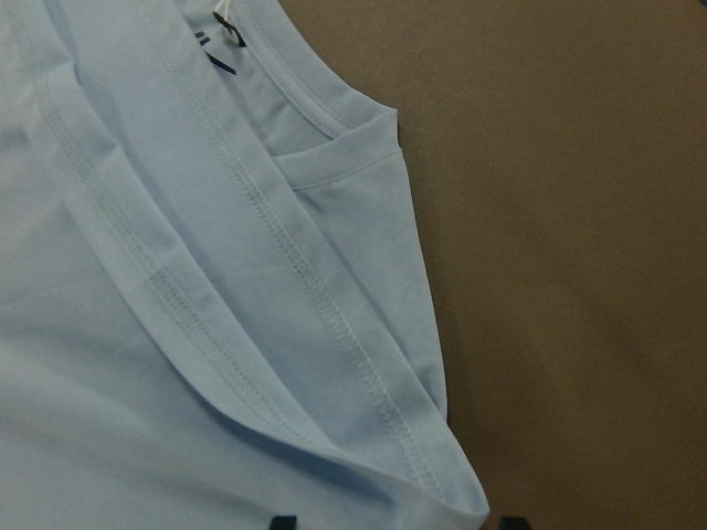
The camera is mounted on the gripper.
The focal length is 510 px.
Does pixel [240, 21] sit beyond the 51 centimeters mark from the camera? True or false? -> False
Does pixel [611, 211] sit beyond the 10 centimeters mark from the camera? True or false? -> True
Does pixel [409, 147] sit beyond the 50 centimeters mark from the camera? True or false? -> False
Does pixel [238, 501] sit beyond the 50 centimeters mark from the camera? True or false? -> False
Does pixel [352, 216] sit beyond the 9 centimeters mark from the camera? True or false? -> True
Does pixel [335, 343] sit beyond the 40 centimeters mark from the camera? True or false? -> False
